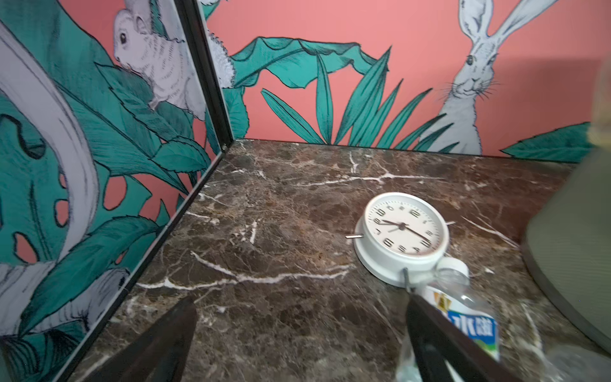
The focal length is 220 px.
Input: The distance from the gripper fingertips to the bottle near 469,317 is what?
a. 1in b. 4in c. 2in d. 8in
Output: d.
